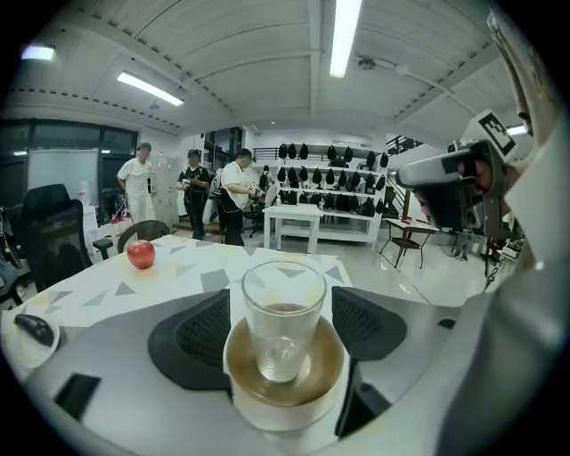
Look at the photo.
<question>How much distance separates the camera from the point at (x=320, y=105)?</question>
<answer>2.30 metres</answer>
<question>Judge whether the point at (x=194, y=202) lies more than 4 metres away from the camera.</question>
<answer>no</answer>
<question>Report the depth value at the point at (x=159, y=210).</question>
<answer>2.54 metres</answer>
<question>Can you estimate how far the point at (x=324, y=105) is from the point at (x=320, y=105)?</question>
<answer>0.10 metres</answer>
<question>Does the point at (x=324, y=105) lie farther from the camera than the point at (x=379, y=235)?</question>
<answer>no</answer>
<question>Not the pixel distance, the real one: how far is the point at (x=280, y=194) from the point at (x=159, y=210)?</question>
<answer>2.93 metres</answer>
